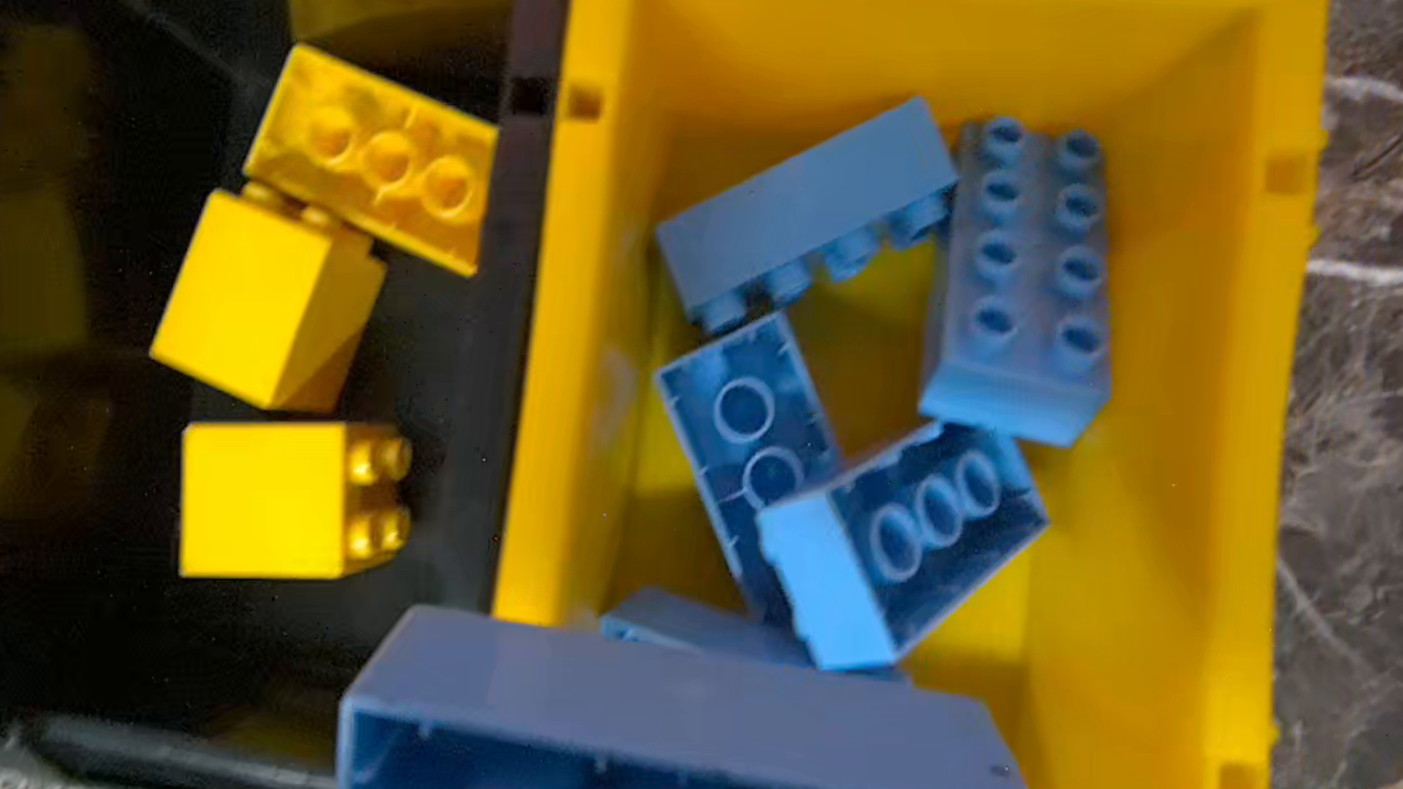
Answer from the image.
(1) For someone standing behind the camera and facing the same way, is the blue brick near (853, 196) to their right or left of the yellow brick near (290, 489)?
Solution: right
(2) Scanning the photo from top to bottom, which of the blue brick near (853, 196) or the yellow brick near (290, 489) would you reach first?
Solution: the blue brick
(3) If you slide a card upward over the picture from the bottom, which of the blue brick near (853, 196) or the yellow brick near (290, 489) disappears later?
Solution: the blue brick
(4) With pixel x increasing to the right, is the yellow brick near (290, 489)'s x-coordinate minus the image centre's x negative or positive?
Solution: negative
